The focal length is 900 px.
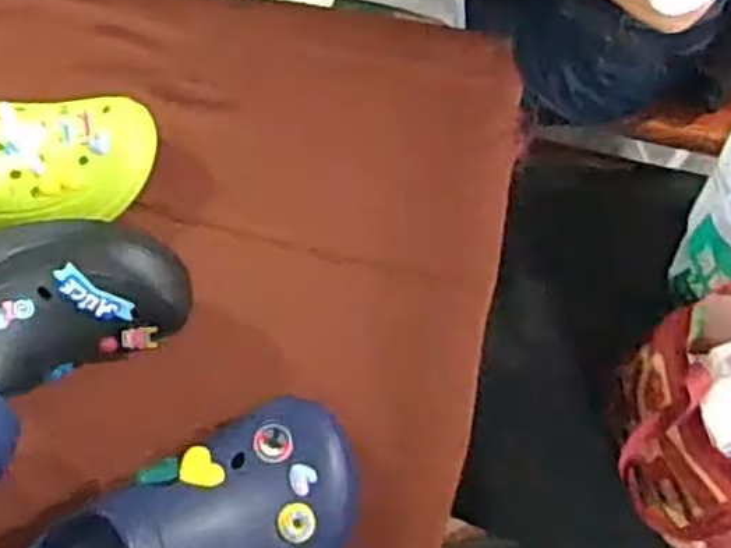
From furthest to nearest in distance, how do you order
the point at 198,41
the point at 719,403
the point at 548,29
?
the point at 548,29
the point at 198,41
the point at 719,403

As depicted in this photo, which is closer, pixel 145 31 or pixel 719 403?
pixel 719 403

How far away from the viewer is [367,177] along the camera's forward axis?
30.06 inches

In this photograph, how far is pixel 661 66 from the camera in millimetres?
1069

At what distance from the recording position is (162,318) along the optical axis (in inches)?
26.36

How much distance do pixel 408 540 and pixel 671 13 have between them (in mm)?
545

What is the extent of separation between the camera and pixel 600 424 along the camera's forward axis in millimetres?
1127

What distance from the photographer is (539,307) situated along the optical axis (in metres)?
1.140

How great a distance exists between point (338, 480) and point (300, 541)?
0.159ft

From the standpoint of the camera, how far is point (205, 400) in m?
0.710

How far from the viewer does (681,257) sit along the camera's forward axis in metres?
1.102

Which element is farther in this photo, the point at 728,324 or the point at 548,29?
the point at 548,29

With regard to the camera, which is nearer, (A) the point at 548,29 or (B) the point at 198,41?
(B) the point at 198,41

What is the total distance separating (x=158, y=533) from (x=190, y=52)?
1.571 ft

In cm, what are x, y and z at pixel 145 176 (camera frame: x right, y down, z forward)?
(-18.6, -8.2, 74.0)

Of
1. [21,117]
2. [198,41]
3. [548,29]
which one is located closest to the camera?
[21,117]

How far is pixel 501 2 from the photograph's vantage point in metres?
1.126

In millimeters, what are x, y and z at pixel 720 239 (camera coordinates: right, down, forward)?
(370, -39, 985)

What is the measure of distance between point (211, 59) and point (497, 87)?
0.273 meters

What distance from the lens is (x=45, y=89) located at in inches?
32.81

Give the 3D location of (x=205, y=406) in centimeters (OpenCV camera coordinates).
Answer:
(-12.7, 10.4, 71.0)

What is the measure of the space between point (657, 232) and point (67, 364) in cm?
73.5

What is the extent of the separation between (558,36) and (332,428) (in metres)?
0.672
